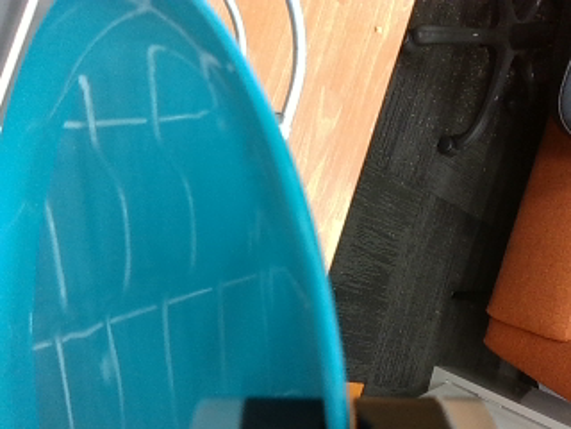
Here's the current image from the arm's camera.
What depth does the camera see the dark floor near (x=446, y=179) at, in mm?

approximately 1648 mm

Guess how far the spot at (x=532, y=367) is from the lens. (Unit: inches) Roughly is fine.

approximately 61 in

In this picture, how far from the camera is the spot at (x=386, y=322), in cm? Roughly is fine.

approximately 160 cm

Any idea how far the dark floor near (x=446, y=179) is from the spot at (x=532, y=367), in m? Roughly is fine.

approximately 0.58 m

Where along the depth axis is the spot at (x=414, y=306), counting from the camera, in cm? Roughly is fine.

approximately 167 cm

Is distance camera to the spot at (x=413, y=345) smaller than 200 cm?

yes

